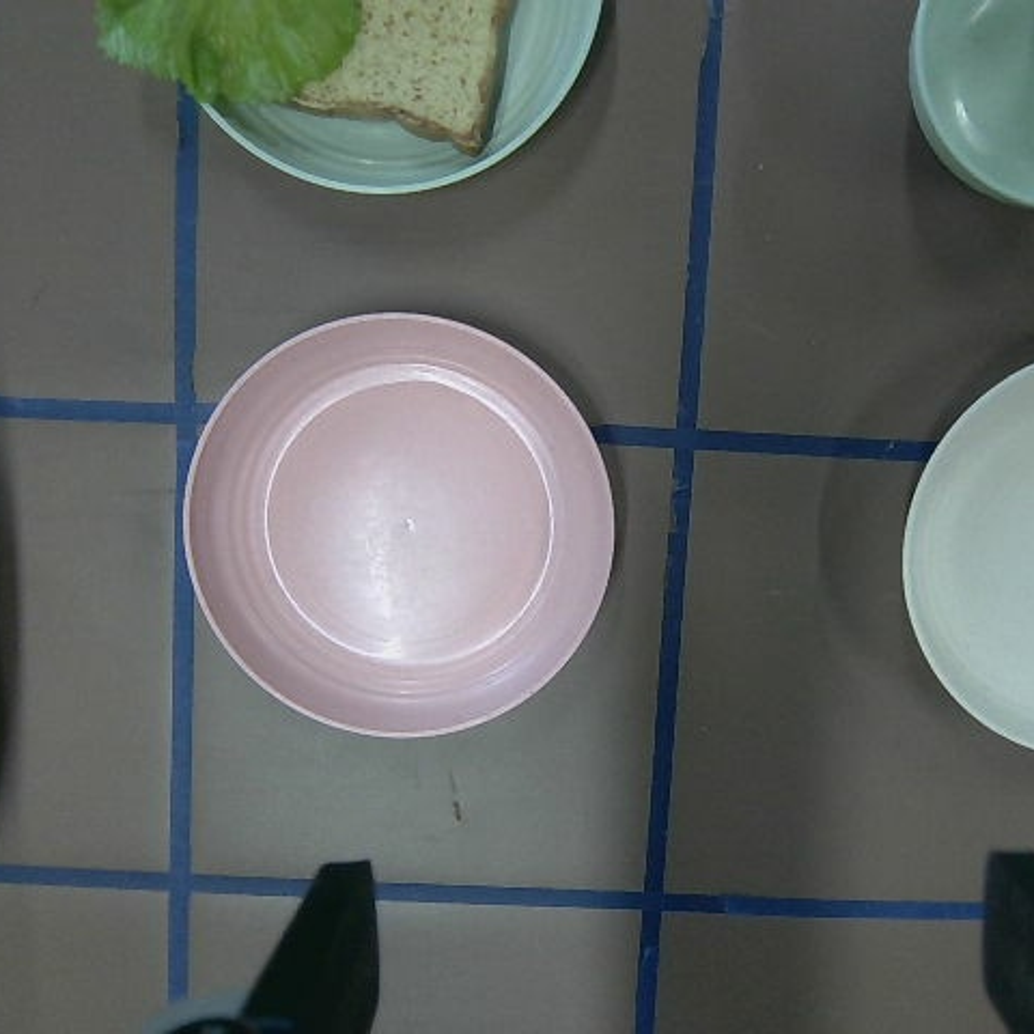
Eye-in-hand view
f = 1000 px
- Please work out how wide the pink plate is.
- 8.0 in
